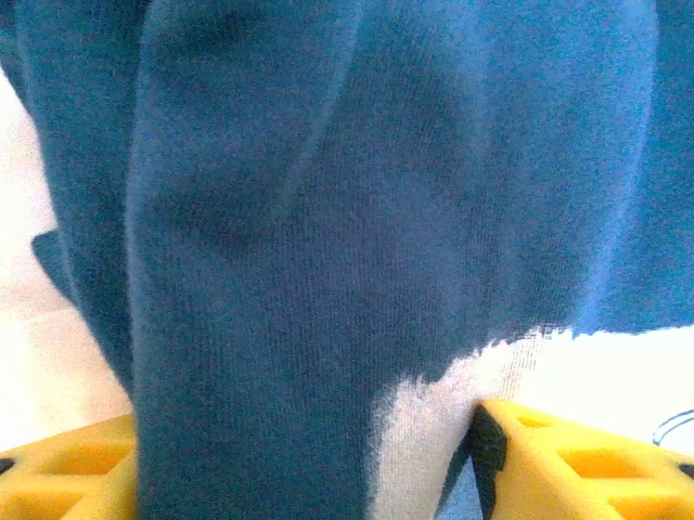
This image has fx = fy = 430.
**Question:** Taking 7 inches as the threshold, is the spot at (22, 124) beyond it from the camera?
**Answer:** no

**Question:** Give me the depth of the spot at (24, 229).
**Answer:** Around 3.1 inches.

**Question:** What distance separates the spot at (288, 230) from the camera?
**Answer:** The depth is 2.5 inches.

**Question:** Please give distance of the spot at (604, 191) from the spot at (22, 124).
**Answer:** Looks like 4.4 inches.

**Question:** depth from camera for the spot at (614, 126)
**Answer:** About 3.3 inches.

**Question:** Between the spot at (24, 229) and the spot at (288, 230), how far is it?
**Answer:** Around 2.1 inches, point to point.

